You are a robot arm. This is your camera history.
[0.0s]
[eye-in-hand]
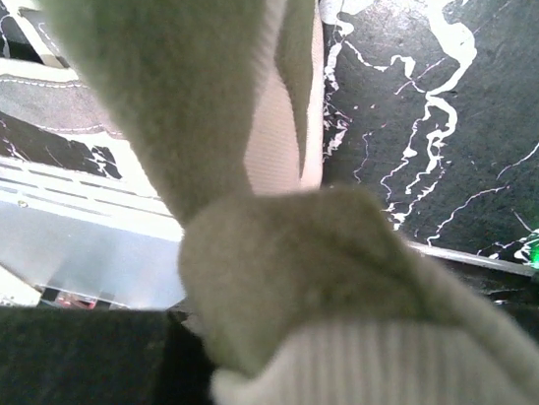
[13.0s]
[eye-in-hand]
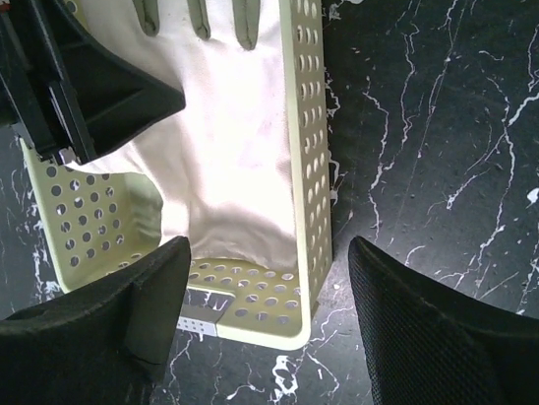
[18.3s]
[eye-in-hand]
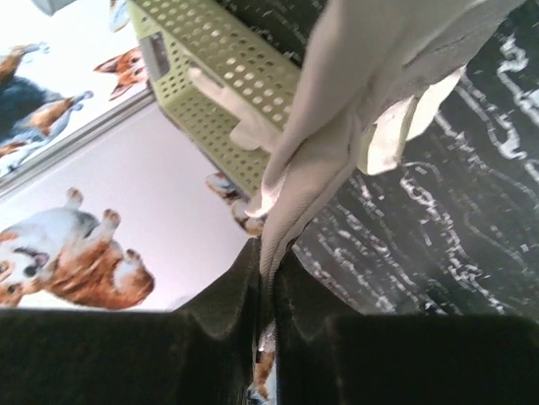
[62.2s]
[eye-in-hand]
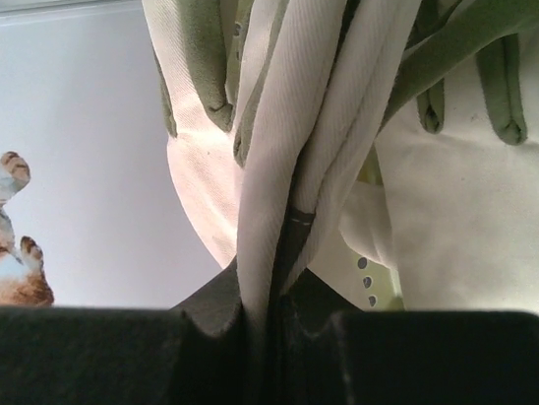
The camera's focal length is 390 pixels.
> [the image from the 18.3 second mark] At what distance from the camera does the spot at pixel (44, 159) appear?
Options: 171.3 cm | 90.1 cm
90.1 cm
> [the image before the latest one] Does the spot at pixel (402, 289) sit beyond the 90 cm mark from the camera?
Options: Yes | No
No
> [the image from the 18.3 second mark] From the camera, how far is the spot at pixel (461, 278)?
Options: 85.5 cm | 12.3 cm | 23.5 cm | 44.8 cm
44.8 cm
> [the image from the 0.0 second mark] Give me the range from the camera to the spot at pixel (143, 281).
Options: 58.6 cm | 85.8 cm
58.6 cm
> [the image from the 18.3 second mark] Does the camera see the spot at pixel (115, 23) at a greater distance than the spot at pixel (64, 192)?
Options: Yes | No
No
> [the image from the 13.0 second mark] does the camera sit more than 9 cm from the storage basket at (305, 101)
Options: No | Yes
Yes
